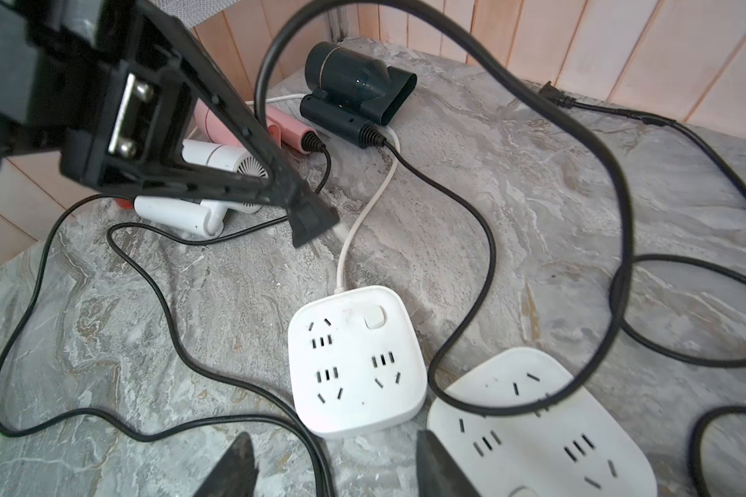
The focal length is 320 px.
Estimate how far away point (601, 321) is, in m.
0.242
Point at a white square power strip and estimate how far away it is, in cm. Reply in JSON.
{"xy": [357, 363], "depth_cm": 23.3}
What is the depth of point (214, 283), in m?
0.338
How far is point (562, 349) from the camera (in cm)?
23.7
